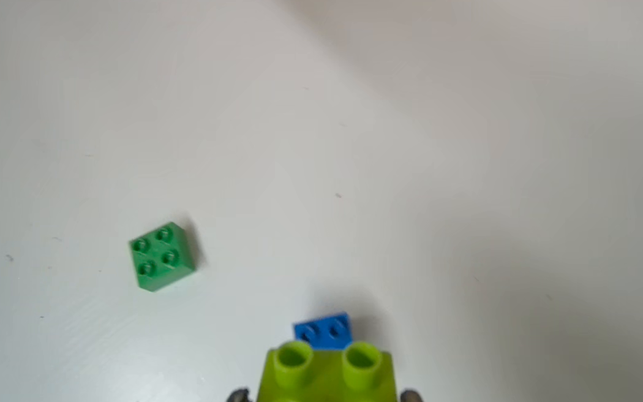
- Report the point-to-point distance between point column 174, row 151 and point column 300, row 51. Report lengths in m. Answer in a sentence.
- distance from point column 174, row 151 to point column 300, row 51 is roughly 0.126 m
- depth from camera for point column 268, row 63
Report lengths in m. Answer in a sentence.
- In camera coordinates, point column 268, row 63 has a depth of 0.335 m.
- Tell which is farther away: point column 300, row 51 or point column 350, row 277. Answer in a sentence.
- Between point column 350, row 277 and point column 300, row 51, the one that lies farther from the camera is point column 300, row 51.
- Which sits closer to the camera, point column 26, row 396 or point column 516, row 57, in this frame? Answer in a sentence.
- For point column 26, row 396 versus point column 516, row 57, closer to the camera is point column 26, row 396.
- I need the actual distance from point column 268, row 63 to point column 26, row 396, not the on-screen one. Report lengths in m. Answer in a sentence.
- A straight line from point column 268, row 63 to point column 26, row 396 would be 0.273 m long.
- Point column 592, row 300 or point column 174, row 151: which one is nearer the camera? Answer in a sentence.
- From the camera's viewpoint, the closer of point column 592, row 300 and point column 174, row 151 is point column 592, row 300.
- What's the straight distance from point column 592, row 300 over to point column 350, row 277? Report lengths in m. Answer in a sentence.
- Measured point to point, point column 592, row 300 and point column 350, row 277 are 0.149 m apart.
